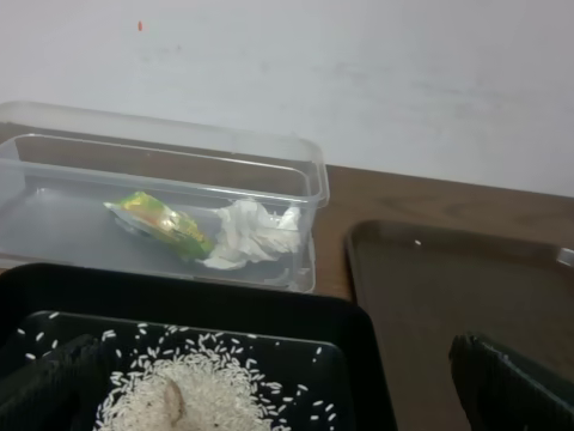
depth from camera for pixel (223,387)
[cm] A rough figure will do. Format: JSON
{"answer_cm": 26}

Could you estimate how far pixel (409,143) is from the camera? [cm] A rough figure will do. Format: JSON
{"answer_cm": 60}

For this image, determine the depth of pixel (400,414). [cm] A rough figure will do. Format: JSON
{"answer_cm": 27}

Can you measure pixel (400,414) to pixel (223,387)? [cm] A rough figure will do. Format: JSON
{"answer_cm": 12}

Between pixel (44,275) and pixel (77,249), which is at greater depth? Format: JSON
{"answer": "pixel (77,249)"}

Depth reading at pixel (273,242)? [cm] A rough figure will do. Format: JSON
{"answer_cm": 35}

